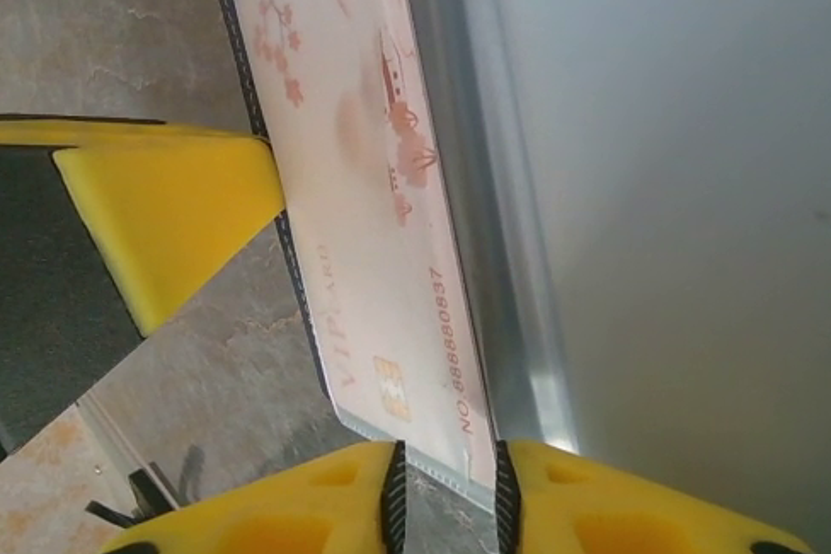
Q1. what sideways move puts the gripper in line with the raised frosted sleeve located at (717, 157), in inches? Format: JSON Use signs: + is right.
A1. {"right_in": 1.2}

